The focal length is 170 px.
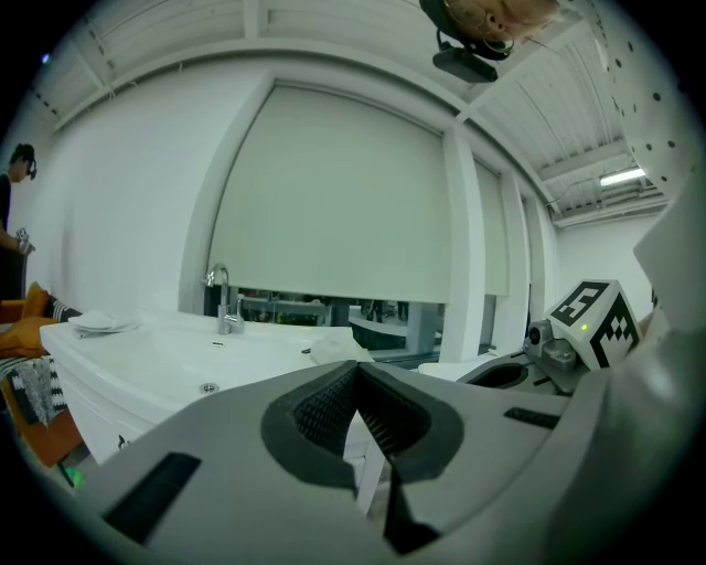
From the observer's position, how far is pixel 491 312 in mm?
1571

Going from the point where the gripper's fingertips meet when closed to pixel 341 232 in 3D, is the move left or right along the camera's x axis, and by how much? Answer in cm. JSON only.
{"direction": "left", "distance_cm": 7.9}

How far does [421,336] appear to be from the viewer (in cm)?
142.2

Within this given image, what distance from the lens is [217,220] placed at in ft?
2.350

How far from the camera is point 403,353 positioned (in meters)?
1.409

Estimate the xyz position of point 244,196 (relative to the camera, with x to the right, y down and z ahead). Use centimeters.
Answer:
(-59.7, -45.2, 75.7)

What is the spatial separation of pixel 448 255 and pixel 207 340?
1.451 metres

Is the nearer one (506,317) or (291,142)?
(291,142)

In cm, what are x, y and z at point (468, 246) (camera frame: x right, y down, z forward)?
(80.2, -23.4, 102.9)

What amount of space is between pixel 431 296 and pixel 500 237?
47.61 inches

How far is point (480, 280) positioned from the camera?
104.2cm

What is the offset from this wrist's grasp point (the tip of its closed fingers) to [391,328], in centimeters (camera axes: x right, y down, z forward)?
(36.2, 43.5, 150.6)

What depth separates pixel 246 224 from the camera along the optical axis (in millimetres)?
763

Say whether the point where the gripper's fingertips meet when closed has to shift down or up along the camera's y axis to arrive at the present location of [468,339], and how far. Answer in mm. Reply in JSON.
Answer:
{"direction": "down", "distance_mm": 362}

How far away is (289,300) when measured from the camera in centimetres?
140.3

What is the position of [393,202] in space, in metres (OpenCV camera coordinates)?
(0.253, -0.503, 1.010)

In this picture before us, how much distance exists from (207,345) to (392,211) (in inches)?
45.23

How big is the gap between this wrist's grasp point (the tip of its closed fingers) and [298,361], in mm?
444

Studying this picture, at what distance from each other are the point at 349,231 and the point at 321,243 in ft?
0.567

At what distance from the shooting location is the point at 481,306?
3.410ft

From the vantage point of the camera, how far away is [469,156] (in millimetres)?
1108

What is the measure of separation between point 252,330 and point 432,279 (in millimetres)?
1091

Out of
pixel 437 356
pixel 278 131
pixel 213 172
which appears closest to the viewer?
pixel 213 172

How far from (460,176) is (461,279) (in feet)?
2.744

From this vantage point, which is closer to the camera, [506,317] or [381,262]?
[381,262]

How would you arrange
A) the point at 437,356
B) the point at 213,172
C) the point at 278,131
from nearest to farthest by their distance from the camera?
the point at 213,172 → the point at 278,131 → the point at 437,356

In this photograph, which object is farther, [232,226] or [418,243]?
[418,243]
